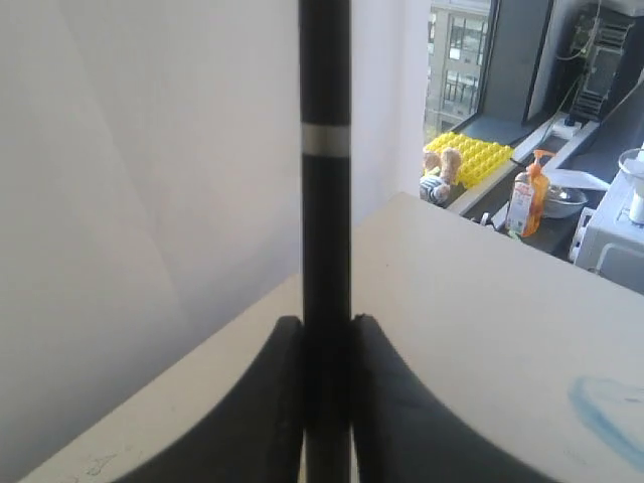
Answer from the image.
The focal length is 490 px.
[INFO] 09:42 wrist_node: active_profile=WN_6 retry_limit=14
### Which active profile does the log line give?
WN_6

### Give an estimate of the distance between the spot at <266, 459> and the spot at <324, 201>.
4.6 centimetres

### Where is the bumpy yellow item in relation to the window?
It is lying below the window, in the background.

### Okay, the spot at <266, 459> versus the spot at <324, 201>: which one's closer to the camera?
The spot at <266, 459>

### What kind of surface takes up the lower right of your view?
A smooth, pale beige surface

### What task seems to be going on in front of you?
It isn't clear, as only a dark pole with a pale band is seen up close over a light surface, with no obvious action.

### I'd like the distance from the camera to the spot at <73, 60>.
34.1 centimetres

